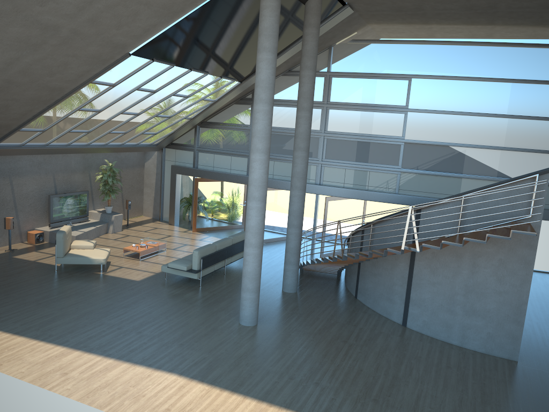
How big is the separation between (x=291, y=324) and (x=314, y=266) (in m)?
2.70

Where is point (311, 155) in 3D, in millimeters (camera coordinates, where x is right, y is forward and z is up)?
(1176, 15223, 1605)

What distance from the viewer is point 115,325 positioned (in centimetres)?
911

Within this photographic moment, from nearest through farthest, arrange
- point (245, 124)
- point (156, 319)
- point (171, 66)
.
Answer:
point (156, 319) → point (171, 66) → point (245, 124)

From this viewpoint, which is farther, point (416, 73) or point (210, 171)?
point (210, 171)

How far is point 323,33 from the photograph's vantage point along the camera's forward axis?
12.9m

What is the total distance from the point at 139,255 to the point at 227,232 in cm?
442

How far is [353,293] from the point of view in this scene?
1182 cm

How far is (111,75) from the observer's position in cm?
1046

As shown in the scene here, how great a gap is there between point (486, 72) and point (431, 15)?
239 cm

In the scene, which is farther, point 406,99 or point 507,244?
point 406,99

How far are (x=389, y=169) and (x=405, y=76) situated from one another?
8.94 feet

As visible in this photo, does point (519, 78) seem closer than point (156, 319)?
No

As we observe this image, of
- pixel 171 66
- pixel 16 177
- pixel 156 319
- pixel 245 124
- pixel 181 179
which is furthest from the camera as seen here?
pixel 181 179

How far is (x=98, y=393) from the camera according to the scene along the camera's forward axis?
270 inches

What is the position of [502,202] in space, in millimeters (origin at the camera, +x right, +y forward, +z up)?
(4156, 8681, 64)

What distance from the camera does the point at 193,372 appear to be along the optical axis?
25.1ft

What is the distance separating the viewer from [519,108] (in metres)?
13.2

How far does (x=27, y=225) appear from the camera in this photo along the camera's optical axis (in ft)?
47.0

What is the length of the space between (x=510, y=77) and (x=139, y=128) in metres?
11.0

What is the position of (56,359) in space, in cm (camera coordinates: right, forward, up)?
(-354, 773, -249)

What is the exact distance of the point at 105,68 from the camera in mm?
10080

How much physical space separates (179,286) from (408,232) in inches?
218
